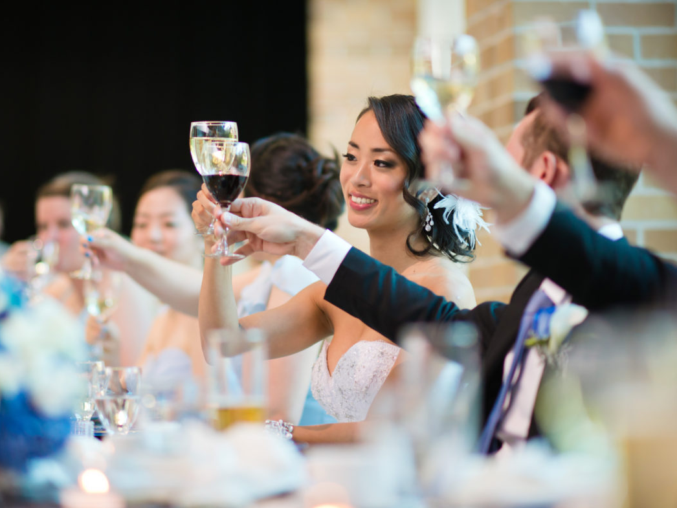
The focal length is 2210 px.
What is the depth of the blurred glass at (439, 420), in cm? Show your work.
Edge pixels: (439, 324), (439, 495)
True size ≈ 19.3 cm
Size in the image = 495 - 324 = 171 px
Distance from the camera = focal length × true size / size in the image = 2210 × 19.3 / 171 = 249.4 cm
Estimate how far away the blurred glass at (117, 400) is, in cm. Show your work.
Edge pixels: (118, 367), (115, 434)
True size ≈ 9.0 cm
Size in the image = √((118 - 115)² + (434 - 367)²) = 67 px
Distance from the camera = focal length × true size / size in the image = 2210 × 9.0 / 67 = 296.9 cm
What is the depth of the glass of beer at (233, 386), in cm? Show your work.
Edge pixels: (223, 329), (223, 430)
True size ≈ 11.9 cm
Size in the image = 430 - 329 = 101 px
Distance from the camera = focal length × true size / size in the image = 2210 × 11.9 / 101 = 260.4 cm
